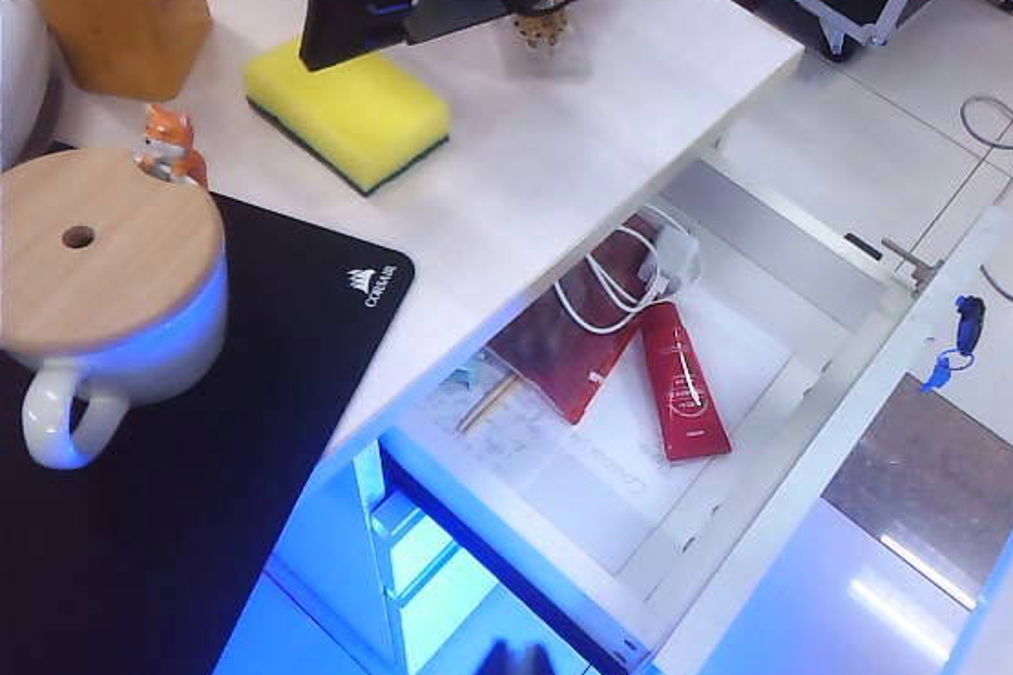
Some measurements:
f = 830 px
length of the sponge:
10.5 cm
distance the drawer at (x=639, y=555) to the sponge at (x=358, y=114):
31.7 cm
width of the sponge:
7.2 cm
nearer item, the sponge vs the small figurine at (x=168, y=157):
the small figurine
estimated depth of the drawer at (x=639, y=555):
52.8 cm
